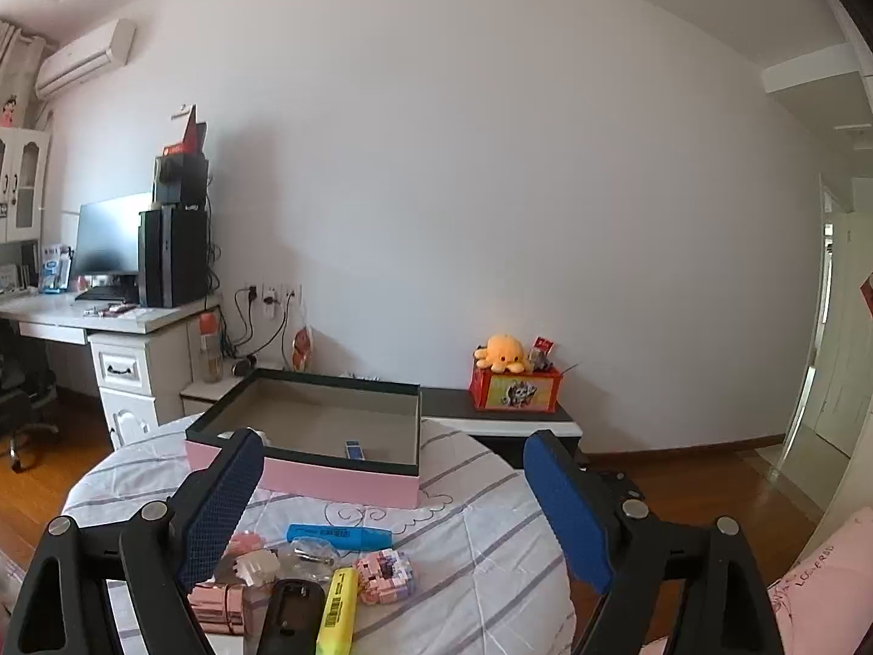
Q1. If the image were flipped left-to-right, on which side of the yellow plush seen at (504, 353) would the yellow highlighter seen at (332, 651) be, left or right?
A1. Right

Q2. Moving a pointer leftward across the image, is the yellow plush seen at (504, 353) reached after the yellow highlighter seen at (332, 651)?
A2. No

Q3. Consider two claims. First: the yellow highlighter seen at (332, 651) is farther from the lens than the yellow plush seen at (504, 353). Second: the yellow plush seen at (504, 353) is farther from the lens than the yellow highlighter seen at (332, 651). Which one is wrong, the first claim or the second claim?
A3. The first claim

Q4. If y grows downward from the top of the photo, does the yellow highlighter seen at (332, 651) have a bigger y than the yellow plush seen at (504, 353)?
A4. Yes

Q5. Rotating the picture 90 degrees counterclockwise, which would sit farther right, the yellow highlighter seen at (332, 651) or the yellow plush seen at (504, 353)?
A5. The yellow highlighter

